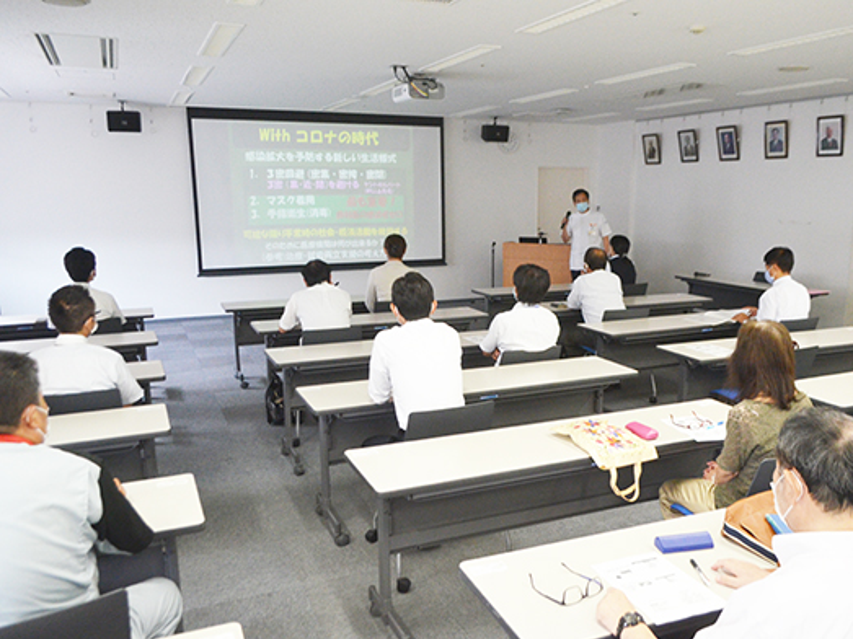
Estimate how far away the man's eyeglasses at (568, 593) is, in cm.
168.6
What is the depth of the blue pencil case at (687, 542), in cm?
189.6
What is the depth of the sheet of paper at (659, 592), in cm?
169.2
